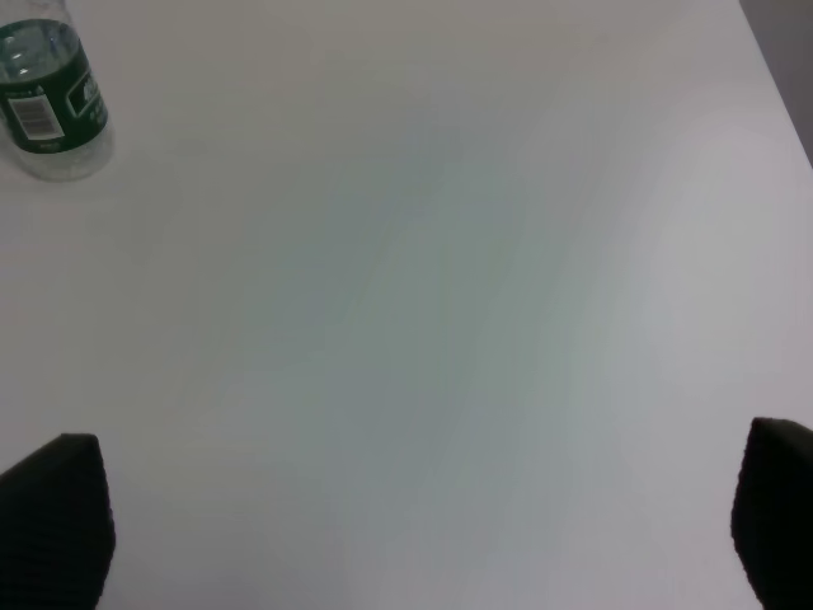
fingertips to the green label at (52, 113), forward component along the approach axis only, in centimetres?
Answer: 29.4 cm
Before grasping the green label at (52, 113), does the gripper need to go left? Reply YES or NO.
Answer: YES
